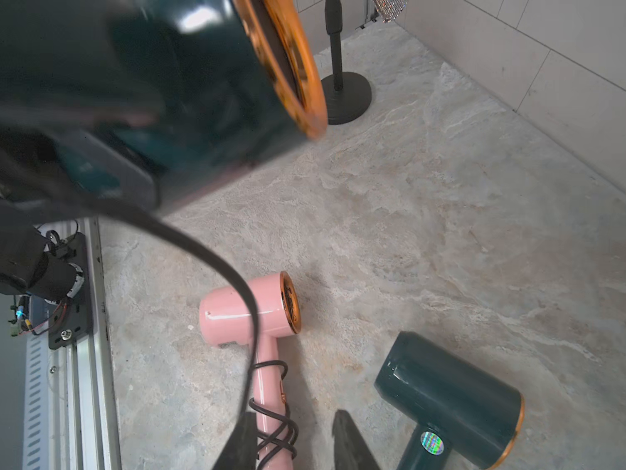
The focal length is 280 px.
### Estimate the left/right move needed to align the gripper with the dark green hair dryer @ 465,408.
Right by 15.1 centimetres.

### how much further forward from the fingertips to the pink hair dryer @ 224,319
20.6 centimetres.

### Would the gripper have to move left or right to meet the pink hair dryer @ 224,319?
Left.

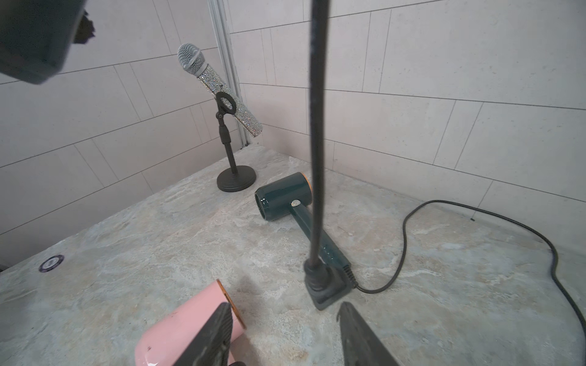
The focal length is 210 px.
### Estimate the left/right move needed to align the gripper with the dark green hair dryer @ 283,197.
Left by 0.4 centimetres.

### how much further forward from the fingertips to the dark green hair dryer @ 283,197
32.2 centimetres.

